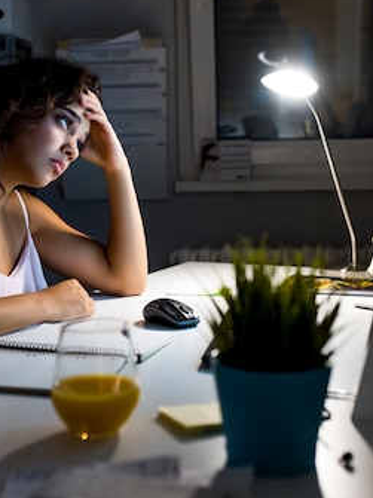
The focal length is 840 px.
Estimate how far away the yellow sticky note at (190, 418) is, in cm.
85.4
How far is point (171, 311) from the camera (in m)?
1.351
